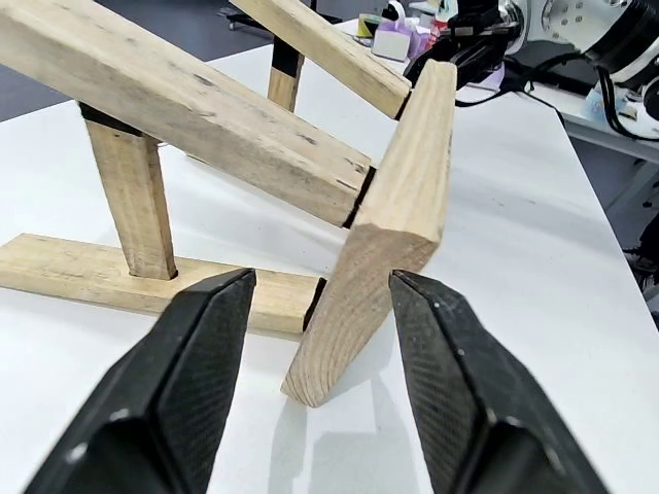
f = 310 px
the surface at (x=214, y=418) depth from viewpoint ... 0.076 m
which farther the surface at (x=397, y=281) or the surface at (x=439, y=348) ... The surface at (x=397, y=281)
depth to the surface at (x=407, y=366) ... 0.083 m
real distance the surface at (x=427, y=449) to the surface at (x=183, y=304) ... 0.065 m
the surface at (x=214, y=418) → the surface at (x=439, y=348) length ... 0.056 m
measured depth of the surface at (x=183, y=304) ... 0.070 m
